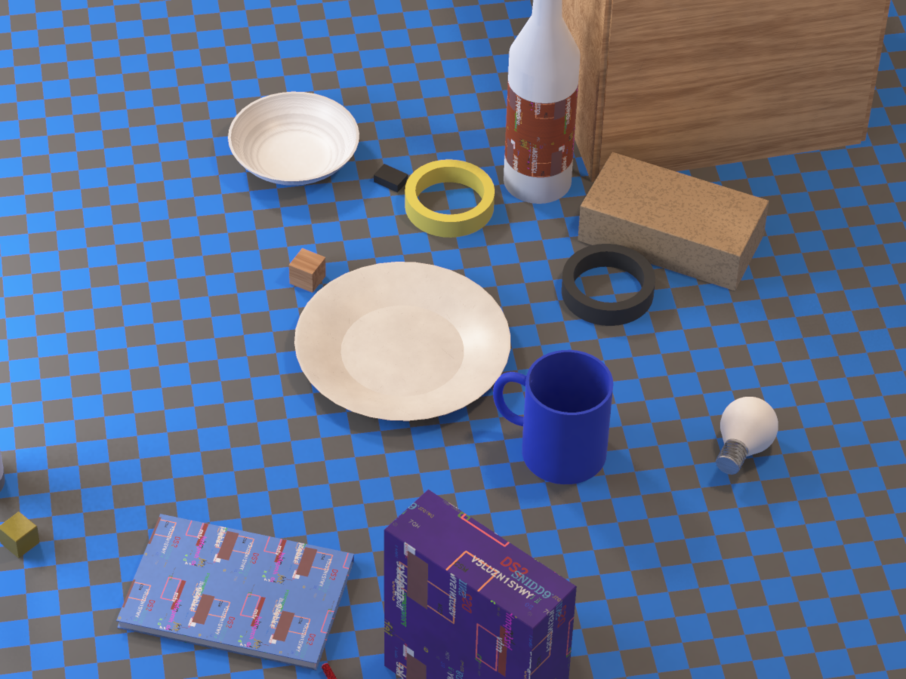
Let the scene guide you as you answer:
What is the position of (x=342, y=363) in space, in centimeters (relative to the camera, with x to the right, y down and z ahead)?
(-11.6, 2.5, 278.2)

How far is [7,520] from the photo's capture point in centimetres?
260.2

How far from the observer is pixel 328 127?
9.886ft

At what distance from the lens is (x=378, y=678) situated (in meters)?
2.516

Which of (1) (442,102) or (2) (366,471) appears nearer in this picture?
(2) (366,471)

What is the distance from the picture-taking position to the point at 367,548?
2622mm

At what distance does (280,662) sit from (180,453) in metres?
0.282

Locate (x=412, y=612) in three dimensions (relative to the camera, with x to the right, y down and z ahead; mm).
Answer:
(-37, 249, 2427)

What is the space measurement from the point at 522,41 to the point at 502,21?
13.86 inches

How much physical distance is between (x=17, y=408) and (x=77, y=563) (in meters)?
0.216

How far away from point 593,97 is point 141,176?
1.678 ft

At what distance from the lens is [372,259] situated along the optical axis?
289.1 centimetres

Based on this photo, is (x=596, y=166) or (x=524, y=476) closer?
(x=524, y=476)

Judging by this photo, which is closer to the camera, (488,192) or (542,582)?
(542,582)

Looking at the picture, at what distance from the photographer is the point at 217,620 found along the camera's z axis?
2.544 m

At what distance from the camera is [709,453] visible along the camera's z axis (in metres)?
2.713

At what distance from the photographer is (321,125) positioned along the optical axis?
118.77 inches
